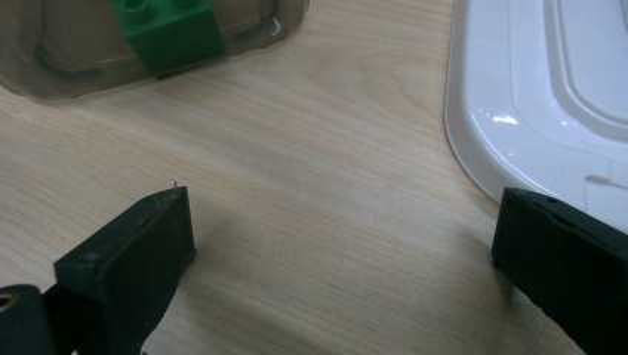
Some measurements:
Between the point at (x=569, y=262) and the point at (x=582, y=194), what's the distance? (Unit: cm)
4.2 centimetres
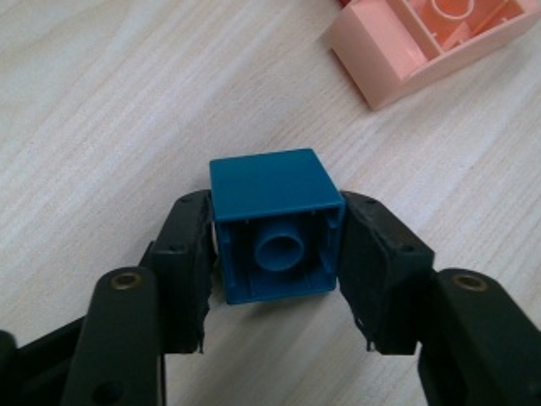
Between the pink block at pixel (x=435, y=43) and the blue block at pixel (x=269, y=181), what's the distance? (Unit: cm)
6.7 centimetres
